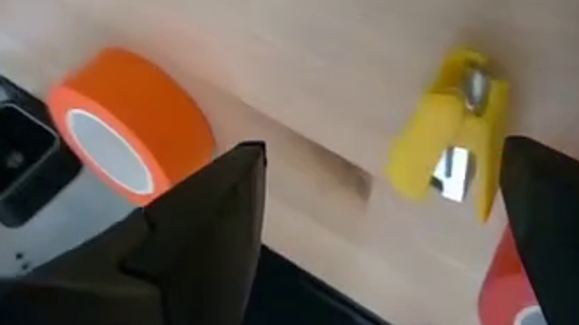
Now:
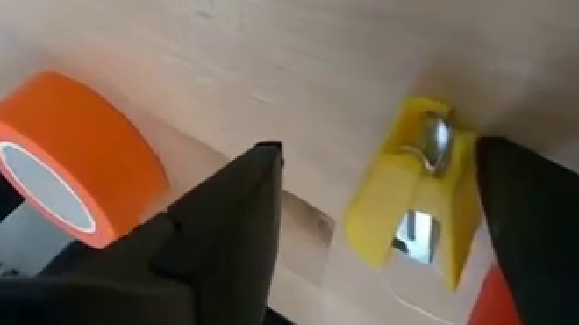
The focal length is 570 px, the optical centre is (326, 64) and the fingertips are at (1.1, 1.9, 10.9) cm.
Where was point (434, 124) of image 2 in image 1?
[472, 73]
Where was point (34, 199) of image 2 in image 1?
[95, 164]
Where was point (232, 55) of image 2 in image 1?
[286, 22]
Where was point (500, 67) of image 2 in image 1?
[527, 23]
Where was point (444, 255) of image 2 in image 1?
[478, 188]
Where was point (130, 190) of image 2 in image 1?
[183, 152]
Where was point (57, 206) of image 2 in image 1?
[116, 169]
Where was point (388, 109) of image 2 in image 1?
[428, 65]
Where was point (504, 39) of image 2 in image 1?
out of view
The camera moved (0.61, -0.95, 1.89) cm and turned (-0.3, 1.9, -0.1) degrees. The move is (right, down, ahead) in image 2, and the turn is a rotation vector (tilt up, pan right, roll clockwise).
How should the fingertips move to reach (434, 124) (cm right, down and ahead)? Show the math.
In image 1: (472, 73)
Lens distortion: small
With the camera's turn undone = (472, 73) rotated by (0.3, -1.9, 0.1) degrees = (452, 70)
Parallax in y = 70 - 124 = -54 px
Pixels from centre = 70 - 64 = 6 px
Depth = (focal length × move down - pixels from centre × move ahead) / parallax = (570 × (-0.95) - 6 × 1.89) / (-54) = (-541.5 - 11.34) / (-54) = -552.84 / (-54) = 10.2 cm
Right of the camera = (x - centre x) × depth / focal length = (434 - 326) × 10.2 / 570 = 1.9 cm
Down from the camera = (y - centre y) × depth / focal length = (124 - 64) × 10.2 / 570 = 1.1 cm
Offset = (right, down, depth) - fingertips = (1.9, 1.1, 10.2) - (1.1, 1.9, 10.9) = (0.8, -0.8, -0.7) cm
Would closing now pinch that exact spot? yes
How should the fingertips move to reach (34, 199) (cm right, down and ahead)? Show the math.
In image 1: (95, 164)
Lens distortion: small
With the camera's turn undone = (95, 164) rotated by (0.3, -1.9, 0.1) degrees = (73, 162)
Parallax in x = 73 - 34 = 39 px
Pixels from centre = 73 - 326 = -253 px
Depth = (focal length × move right - pixels from centre × move ahead) / parallax = (570 × 0.61 - (-253) × 1.89) / 39 = (347.7 - (-478.17)) / 39 = 825.87 / 39 = 21.2 cm
Right of the camera ≈ -11.0 cm
Down from the camera ≈ 5.1 cm
Offset = (right, down, depth) - fingertips = (-11.0, 5.1, 21.2) - (1.1, 1.9, 10.9) = (-12.1, 3.2, 10.3) cm
Would closing now pinch that exact spot? no
